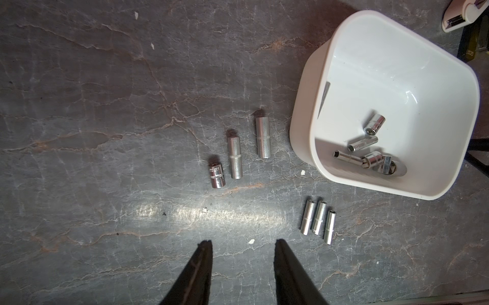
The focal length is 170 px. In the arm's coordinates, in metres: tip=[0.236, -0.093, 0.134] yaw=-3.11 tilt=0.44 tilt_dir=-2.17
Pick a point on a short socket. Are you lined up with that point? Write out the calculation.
Short socket: pixel (218, 181)
Spot straight below the gripper: (217, 185)
Gap right in the picture ≈ 0.000 m
Gap up in the picture ≈ 0.004 m
Picture right, in the arm's axes = (cos(yaw), sin(yaw)) = (cos(-3.11), sin(-3.11)) = (-1.000, -0.032)
Picture up, in the arm's axes = (-sin(yaw), cos(yaw)) = (0.032, -1.000)
Move = gap right * picture right + gap up * picture up = 0.000 * (-1.000, -0.032) + 0.004 * (0.032, -1.000) = (0.000, -0.004) m
New position = tip + move = (0.236, -0.093) + (0.000, -0.004) = (0.236, -0.097) m
Length of the move = sqrt(0.000^2 + (-0.004)^2) = 0.004 m
Lined up (within 0.02 m)? 0.004 < 0.02, so yes
